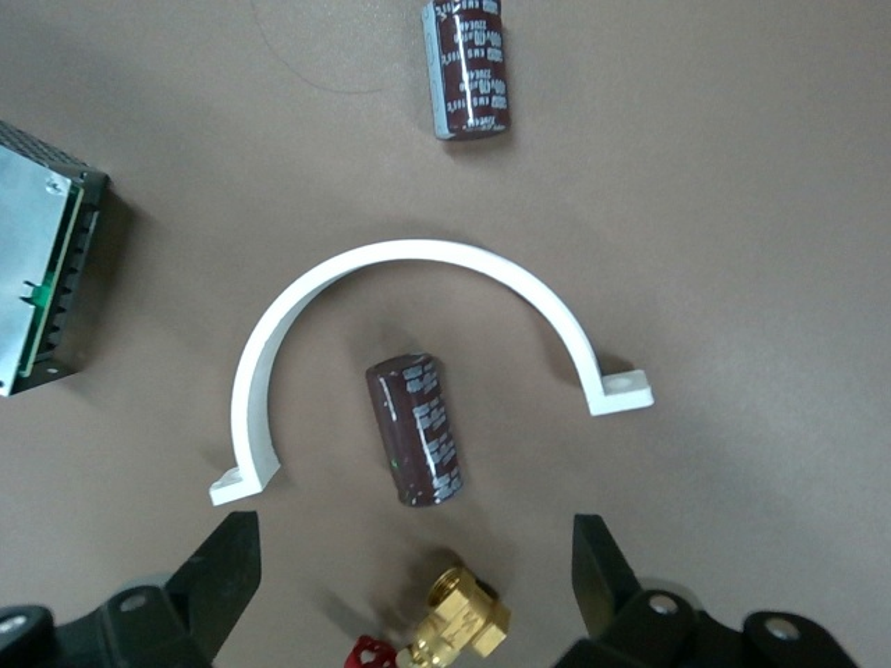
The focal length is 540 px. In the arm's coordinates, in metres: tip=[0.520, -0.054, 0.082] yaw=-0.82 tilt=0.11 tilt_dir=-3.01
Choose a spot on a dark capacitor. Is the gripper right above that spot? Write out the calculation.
Dark capacitor: at (415, 429)
Where the gripper would land: (435, 460)
Error right in the image: about -0.007 m
Error up in the image: about 0.015 m
Image right, in the arm's axes = (cos(yaw), sin(yaw)) = (cos(-0.82), sin(-0.82)) = (0.682, -0.731)
Image up, in the arm's axes = (-sin(yaw), cos(yaw)) = (0.731, 0.682)
Move = error right * image right + error up * image up = -0.007 * (0.682, -0.731) + 0.015 * (0.731, 0.682) = (0.006, 0.015) m
Target = tip + move = (0.520, -0.054) + (0.006, 0.015) = (0.526, -0.039) m
Length of the move = sqrt(0.006^2 + 0.015^2) = 0.016 m
Lined up (within 0.02 m)? 0.016 < 0.02, so yes
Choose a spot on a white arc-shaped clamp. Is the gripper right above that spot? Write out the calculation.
White arc-shaped clamp: at (418, 251)
Where the gripper would land: (435, 460)
Error right in the image: about -0.004 m
Error up in the image: about 0.087 m
Image right, in the arm's axes = (cos(yaw), sin(yaw)) = (cos(-0.82), sin(-0.82)) = (0.682, -0.731)
Image up, in the arm's axes = (-sin(yaw), cos(yaw)) = (0.731, 0.682)
Move = error right * image right + error up * image up = -0.004 * (0.682, -0.731) + 0.087 * (0.731, 0.682) = (0.061, 0.062) m
Target = tip + move = (0.520, -0.054) + (0.061, 0.062) = (0.581, 0.008) m
Length of the move = sqrt(0.061^2 + 0.062^2) = 0.087 m
Lined up (within 0.02 m)? 0.087 >= 0.02, so no
